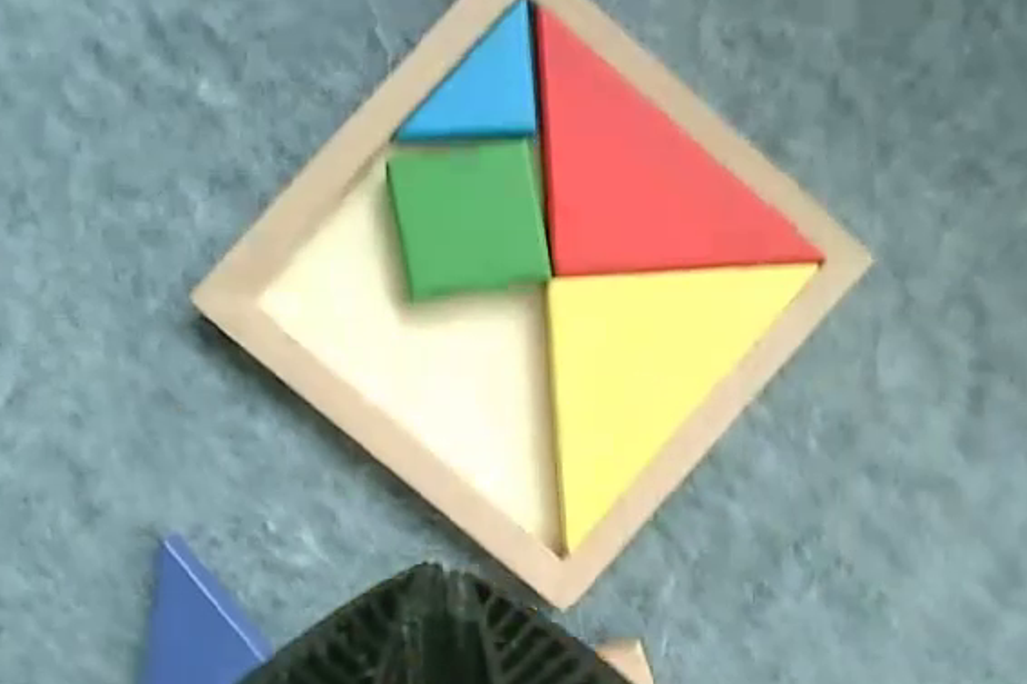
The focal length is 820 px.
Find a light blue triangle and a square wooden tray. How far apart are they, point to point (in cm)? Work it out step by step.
Light blue triangle: at (479, 98), depth ≈ 19.7 cm
Square wooden tray: at (391, 372), depth ≈ 20.4 cm
Offset across the image ≈ 6.9 cm
Depth offset = 20.4 - 19.7 = 0.7 cm
Total distance = sqrt(offset across the image^2 + depth offset^2) = sqrt(6.9^2 + 0.7^2) = 6.9 cm
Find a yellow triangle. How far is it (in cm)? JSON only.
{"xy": [654, 361], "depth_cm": 20.1}
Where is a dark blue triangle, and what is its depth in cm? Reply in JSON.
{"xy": [189, 635], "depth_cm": 19.5}
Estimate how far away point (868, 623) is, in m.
0.21
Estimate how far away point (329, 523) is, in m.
0.21
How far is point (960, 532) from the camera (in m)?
0.22
